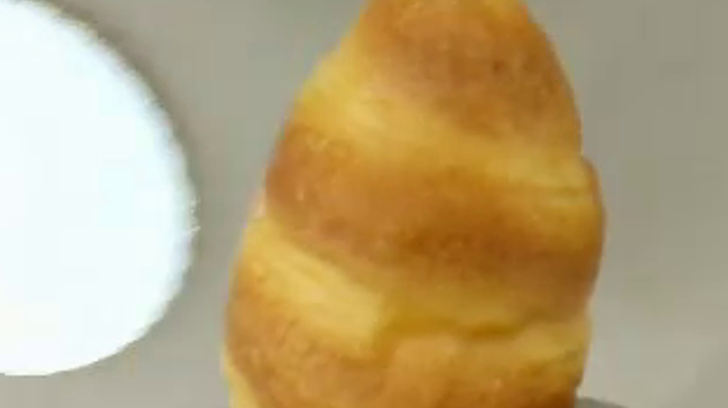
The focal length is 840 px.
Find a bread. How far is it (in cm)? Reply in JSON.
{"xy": [418, 280], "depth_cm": 9.3}
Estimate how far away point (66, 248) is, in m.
0.411
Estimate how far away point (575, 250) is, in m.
0.097
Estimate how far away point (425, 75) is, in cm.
9.4
